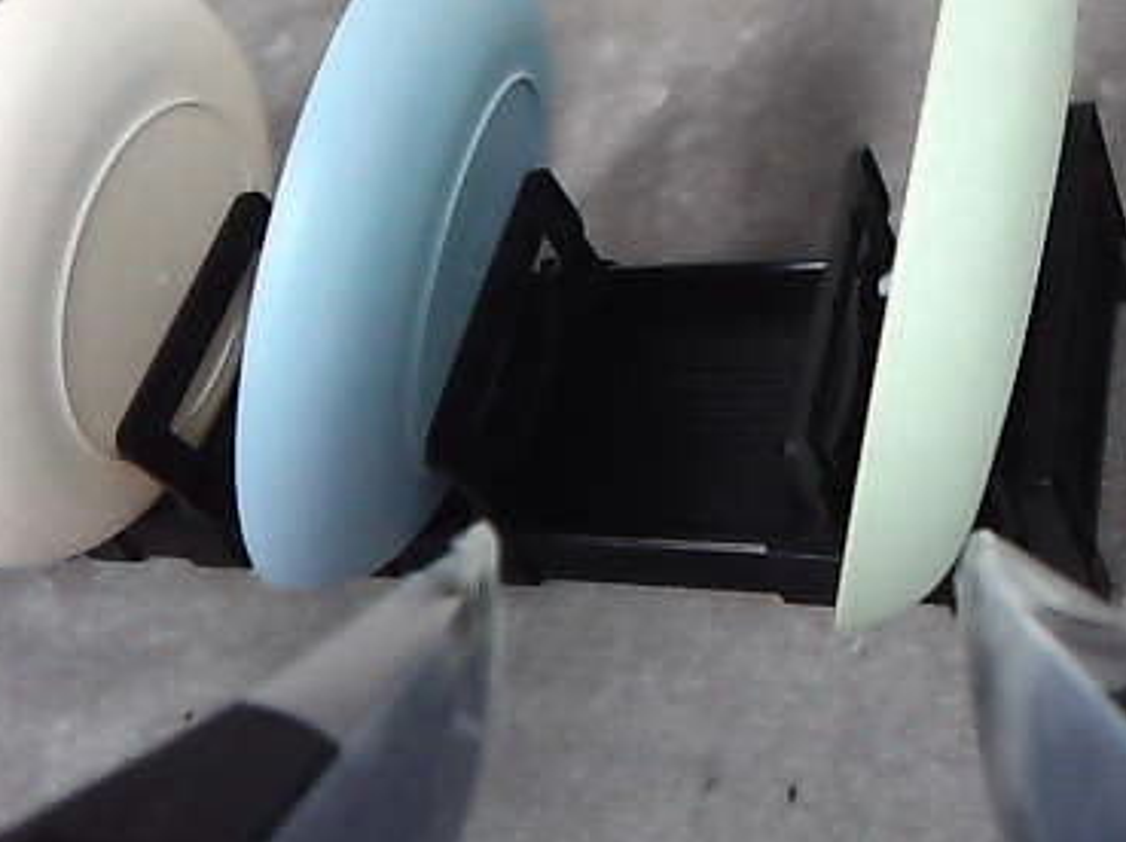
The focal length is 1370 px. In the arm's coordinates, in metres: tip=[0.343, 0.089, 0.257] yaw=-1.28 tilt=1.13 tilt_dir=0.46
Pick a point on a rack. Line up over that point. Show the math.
Rack: pixel (685, 410)
Going straight down, the gripper lands: below the image
Gap right in the image ≈ -0.093 m
Gap up in the image ≈ 0.207 m
Image right, in the arm's axes = (cos(yaw), sin(yaw)) = (cos(-1.28), sin(-1.28)) = (0.287, -0.958)
Image up, in the arm's axes = (-sin(yaw), cos(yaw)) = (0.958, 0.287)
Move = gap right * image right + gap up * image up = -0.093 * (0.287, -0.958) + 0.207 * (0.958, 0.287) = (0.172, 0.149) m
Target = tip + move = (0.343, 0.089) + (0.172, 0.149) = (0.515, 0.238) m
Distance to move = sqrt(0.172^2 + 0.149^2) = 0.228 m
Lined up before moving (within 0.02 m)? 0.228 >= 0.02, so no
